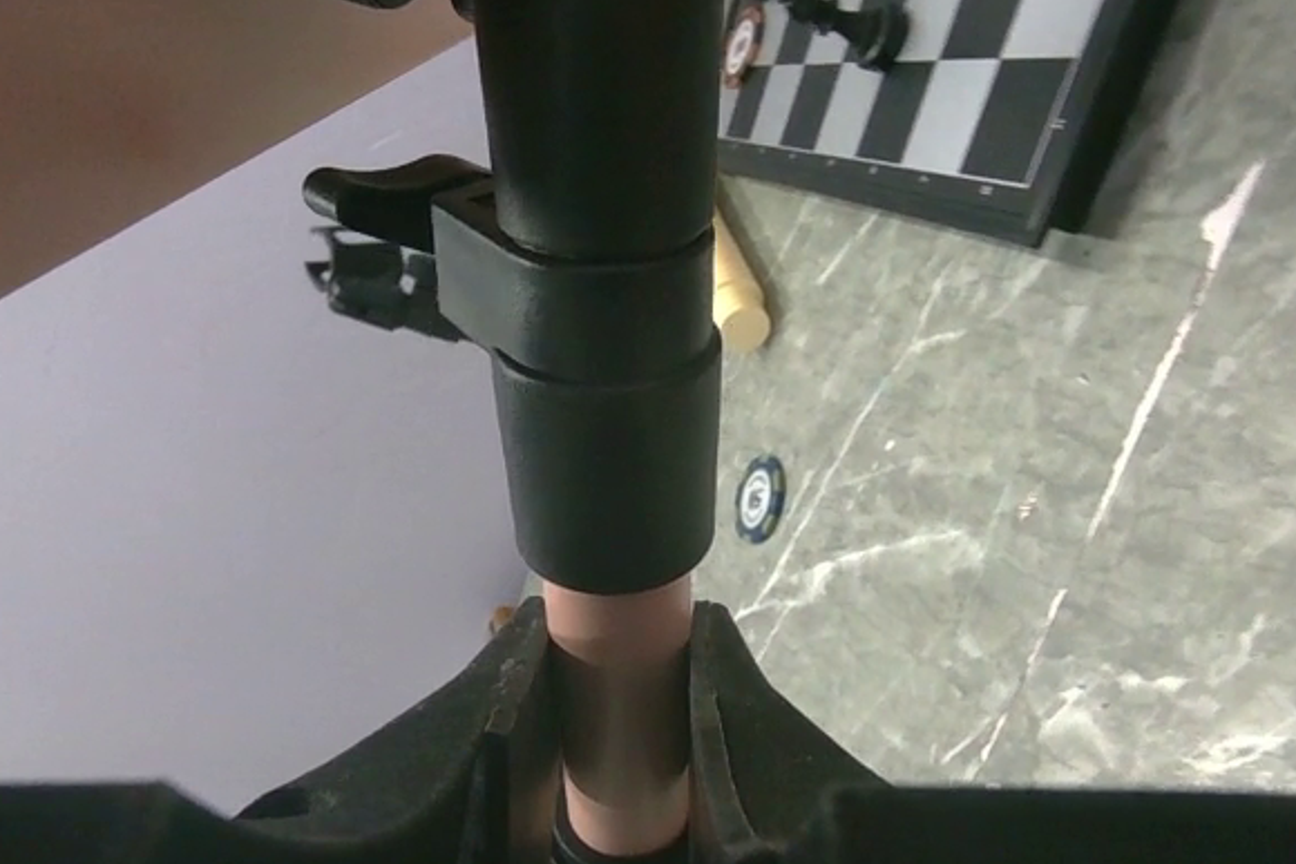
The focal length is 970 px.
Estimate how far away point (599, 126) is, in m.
0.08
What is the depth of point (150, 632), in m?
0.74
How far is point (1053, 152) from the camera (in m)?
0.27
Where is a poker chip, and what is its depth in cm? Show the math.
Location: (760, 490)
Opposite edges: (760, 456), (760, 541)
Apparent span = 541 - 456 = 85 px
Actual span ≈ 3.9 cm
Distance from the camera = focal length * actual span / apparent span = 970 * 3.9 / 85 = 44.5 cm
